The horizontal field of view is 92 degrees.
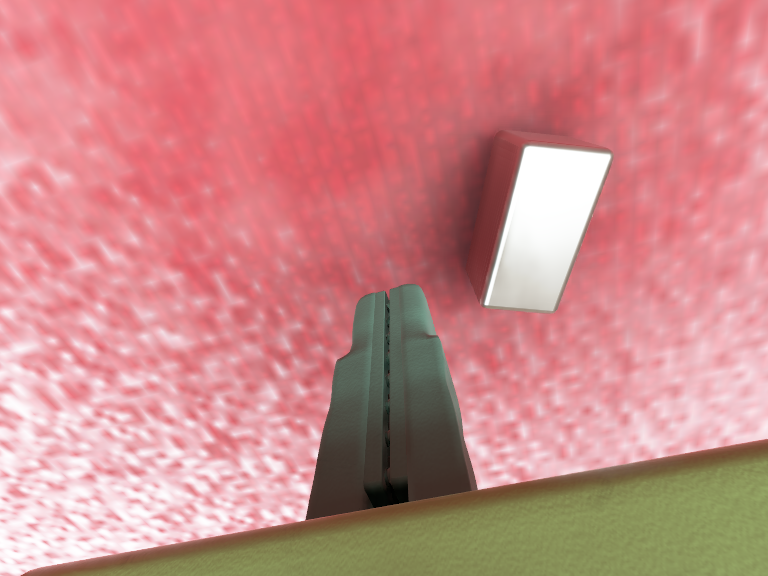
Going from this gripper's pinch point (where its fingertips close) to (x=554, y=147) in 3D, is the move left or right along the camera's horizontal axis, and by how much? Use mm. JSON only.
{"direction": "right", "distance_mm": 47}

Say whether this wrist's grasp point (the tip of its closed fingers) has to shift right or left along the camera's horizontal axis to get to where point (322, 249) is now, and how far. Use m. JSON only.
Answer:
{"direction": "left", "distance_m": 0.032}

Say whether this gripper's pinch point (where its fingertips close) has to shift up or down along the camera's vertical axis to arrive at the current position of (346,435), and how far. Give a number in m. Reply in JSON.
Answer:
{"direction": "down", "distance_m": 0.028}

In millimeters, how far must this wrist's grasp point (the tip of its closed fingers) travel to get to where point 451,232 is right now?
37

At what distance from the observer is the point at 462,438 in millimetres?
72

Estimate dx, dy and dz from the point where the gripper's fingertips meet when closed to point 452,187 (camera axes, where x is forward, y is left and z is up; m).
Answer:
(0.005, -0.023, 0.041)

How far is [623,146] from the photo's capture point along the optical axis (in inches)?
5.64

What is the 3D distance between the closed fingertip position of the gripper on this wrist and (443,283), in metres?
0.035

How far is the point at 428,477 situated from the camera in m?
0.061

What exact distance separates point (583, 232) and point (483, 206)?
0.122ft

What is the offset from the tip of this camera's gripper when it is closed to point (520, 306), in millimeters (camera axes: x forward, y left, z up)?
(-8, -46, -6)

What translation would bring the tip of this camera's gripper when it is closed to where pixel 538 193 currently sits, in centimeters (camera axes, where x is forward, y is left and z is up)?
(-2.8, -4.4, 3.1)

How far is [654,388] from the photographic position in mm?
202

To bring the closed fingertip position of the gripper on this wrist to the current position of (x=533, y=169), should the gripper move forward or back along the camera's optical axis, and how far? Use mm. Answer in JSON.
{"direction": "back", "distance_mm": 32}

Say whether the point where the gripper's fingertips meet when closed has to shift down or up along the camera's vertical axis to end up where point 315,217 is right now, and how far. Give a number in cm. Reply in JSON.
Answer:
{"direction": "up", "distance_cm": 3.0}

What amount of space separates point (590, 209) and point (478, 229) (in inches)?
1.61

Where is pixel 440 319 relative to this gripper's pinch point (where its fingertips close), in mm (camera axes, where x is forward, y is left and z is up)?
(36, -23, -15)

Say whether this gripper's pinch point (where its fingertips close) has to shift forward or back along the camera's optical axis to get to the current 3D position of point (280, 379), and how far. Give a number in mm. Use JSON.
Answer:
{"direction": "forward", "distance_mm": 55}

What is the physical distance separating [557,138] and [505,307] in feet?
0.199

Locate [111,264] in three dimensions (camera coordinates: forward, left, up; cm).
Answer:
(16.9, 12.3, 1.1)
